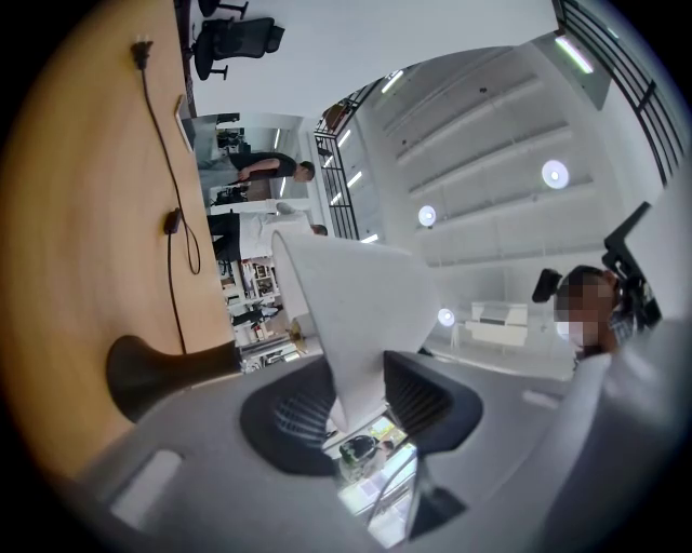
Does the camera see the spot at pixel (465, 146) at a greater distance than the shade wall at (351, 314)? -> Yes
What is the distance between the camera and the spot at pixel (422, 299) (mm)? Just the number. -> 144
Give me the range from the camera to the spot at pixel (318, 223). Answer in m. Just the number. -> 3.795
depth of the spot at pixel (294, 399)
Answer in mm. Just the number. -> 64
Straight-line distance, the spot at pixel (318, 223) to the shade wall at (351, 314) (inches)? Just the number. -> 156.9
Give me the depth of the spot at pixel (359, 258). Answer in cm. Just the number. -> 12.8
